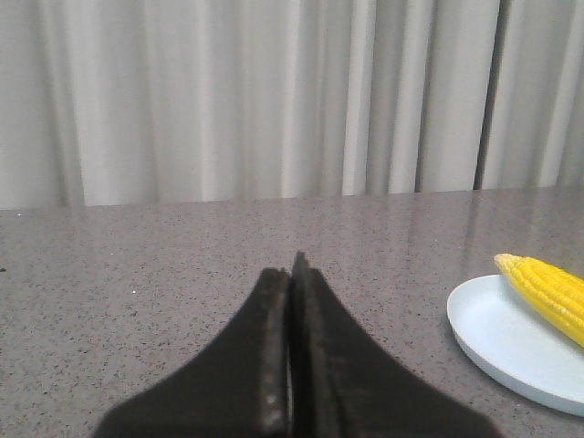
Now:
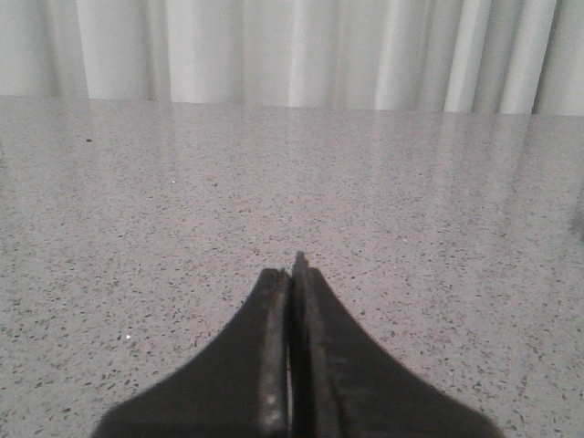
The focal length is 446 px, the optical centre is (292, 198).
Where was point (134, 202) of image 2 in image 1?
[57, 351]
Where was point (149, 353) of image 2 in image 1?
out of view
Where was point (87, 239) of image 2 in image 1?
[15, 405]
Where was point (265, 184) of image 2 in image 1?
[183, 311]
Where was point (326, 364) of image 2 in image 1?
on the gripper
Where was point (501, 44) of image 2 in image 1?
[382, 140]
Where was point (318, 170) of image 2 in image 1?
[231, 286]
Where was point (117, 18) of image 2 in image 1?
[26, 136]
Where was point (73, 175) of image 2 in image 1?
out of view
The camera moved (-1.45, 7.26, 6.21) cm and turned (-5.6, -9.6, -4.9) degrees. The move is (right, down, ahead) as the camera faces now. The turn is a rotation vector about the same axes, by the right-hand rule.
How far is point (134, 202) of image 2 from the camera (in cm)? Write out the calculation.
Match in image 1: (57, 351)
Lens distortion: small
Corrected for the turn = (57, 351) rotated by (5.6, 9.6, 4.9) degrees = (141, 279)
Shift in y = 279 - 202 = 77 px
Pixels from centre = 279 - 198 = 81 px
Depth = (focal length × move down - pixels from centre × move ahead) / shift = (446 × 7.26 - 81 × 6.21) / 77 = (3237.96 - 503.01) / 77 = 2734.95 / 77 = 35.5 cm
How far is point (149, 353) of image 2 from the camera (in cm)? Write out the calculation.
Match in image 1: out of view, so can't triangulate
Estimated depth ≈ 20.8 cm
